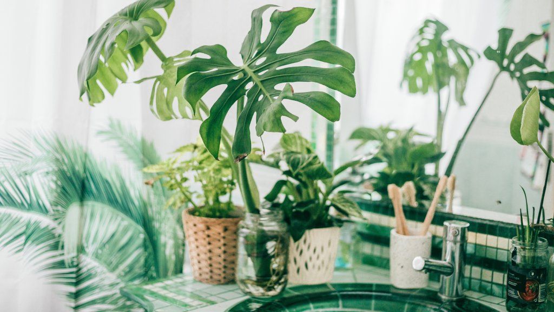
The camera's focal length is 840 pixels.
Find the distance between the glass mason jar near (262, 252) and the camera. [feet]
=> 4.9
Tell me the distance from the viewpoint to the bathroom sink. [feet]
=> 5.0
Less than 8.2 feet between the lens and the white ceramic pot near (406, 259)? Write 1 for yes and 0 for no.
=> 1
